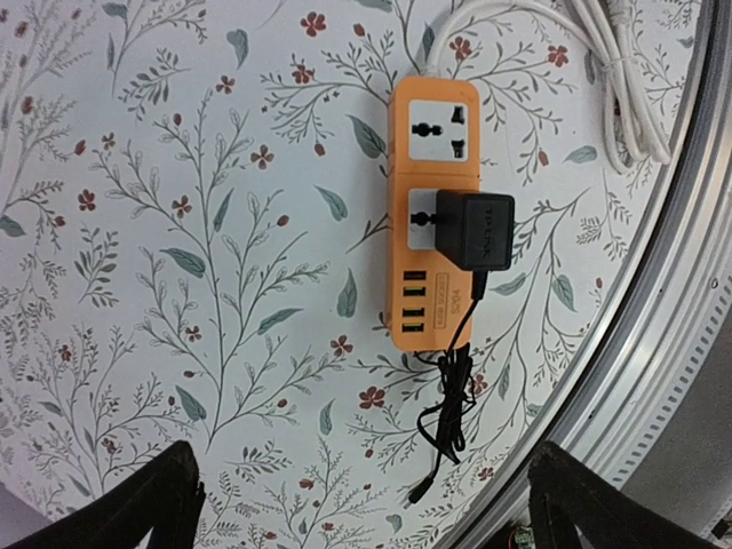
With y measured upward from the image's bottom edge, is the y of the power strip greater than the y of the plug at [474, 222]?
Yes
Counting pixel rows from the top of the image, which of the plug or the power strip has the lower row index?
The power strip
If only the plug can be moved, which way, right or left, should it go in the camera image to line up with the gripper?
Left
